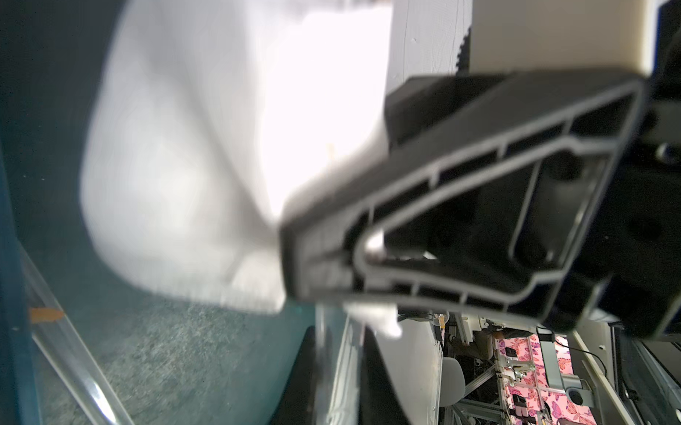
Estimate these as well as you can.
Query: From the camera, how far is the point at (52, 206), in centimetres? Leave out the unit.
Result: 14.8
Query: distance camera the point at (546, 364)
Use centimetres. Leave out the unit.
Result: 63.5
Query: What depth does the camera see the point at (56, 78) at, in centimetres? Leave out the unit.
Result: 15.6
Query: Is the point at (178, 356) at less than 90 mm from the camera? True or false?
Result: false
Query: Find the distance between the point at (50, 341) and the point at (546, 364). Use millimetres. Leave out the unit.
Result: 883
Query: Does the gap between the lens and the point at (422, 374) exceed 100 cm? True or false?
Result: false
